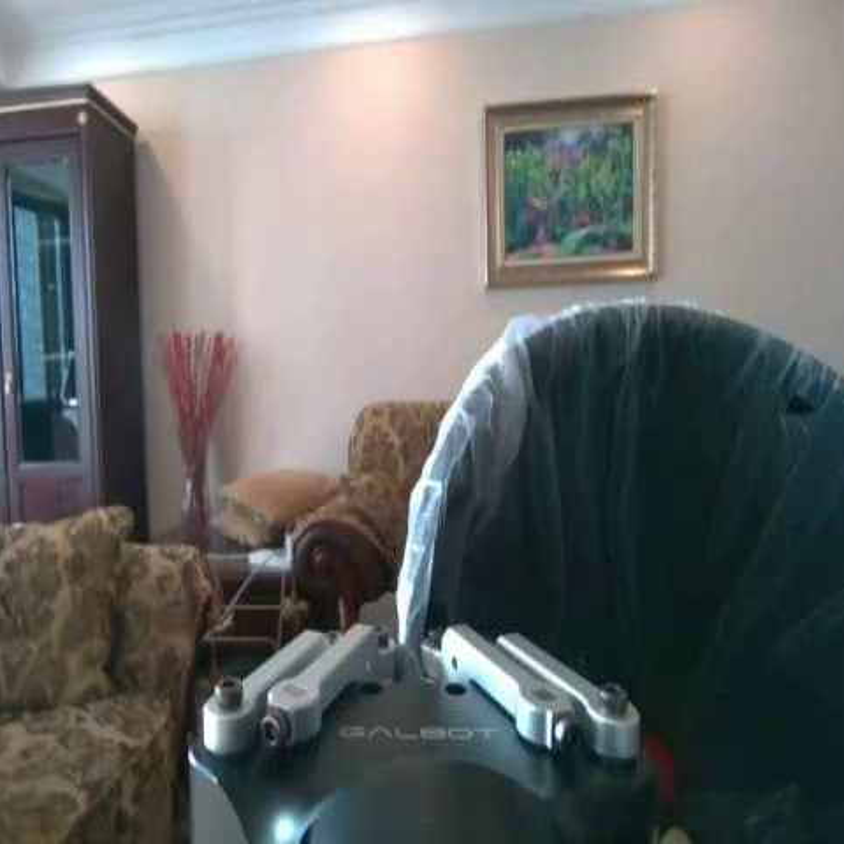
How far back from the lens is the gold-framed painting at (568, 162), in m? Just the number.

2.659

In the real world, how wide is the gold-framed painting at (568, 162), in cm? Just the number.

76.7

